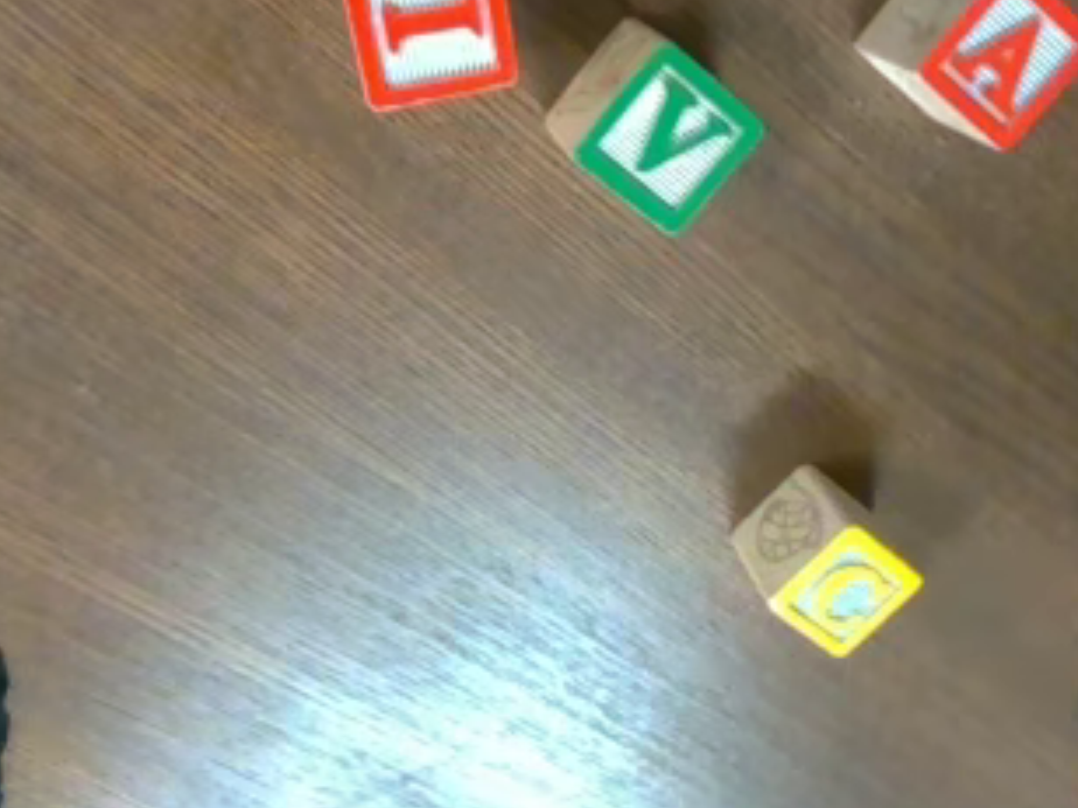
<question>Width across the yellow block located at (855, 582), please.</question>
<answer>The yellow block located at (855, 582): about 2.9 cm.</answer>
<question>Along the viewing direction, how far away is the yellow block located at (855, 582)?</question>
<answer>That's 28.1 cm.</answer>
